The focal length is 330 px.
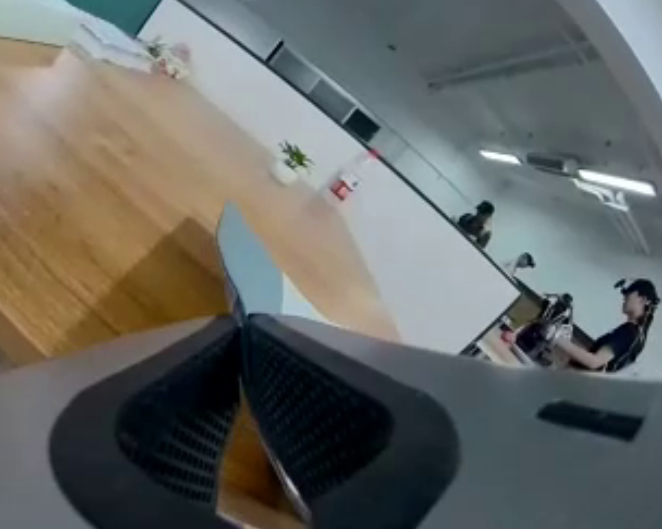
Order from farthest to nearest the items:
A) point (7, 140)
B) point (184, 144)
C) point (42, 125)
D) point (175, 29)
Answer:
point (175, 29) > point (184, 144) > point (42, 125) > point (7, 140)

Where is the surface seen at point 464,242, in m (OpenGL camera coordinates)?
(0.487, 0.063, -1.235)

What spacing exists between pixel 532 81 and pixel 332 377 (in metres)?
5.08

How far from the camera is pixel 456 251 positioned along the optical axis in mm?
1245

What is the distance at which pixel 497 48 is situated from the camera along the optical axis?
11.867 feet

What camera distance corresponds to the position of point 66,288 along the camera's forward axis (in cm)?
13.5

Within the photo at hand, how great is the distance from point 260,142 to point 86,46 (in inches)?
25.84

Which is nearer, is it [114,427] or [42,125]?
[114,427]

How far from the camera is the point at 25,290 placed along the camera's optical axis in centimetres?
11.3

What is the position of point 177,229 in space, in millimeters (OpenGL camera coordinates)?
(-128, 25, -259)

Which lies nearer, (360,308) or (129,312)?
(129,312)

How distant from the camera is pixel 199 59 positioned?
85.4 cm

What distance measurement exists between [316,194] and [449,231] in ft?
1.69

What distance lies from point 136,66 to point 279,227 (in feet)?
1.56

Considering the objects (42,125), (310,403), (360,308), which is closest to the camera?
(310,403)

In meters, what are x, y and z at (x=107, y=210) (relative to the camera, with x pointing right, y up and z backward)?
(-0.157, 0.031, -0.198)

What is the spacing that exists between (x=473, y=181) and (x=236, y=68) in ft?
20.94

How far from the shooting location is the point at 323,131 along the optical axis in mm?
1006

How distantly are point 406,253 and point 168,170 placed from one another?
3.307 feet

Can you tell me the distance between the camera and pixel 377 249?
3.951ft

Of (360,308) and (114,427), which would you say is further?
(360,308)

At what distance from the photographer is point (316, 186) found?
3.533 ft

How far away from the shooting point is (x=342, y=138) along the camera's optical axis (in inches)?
40.23
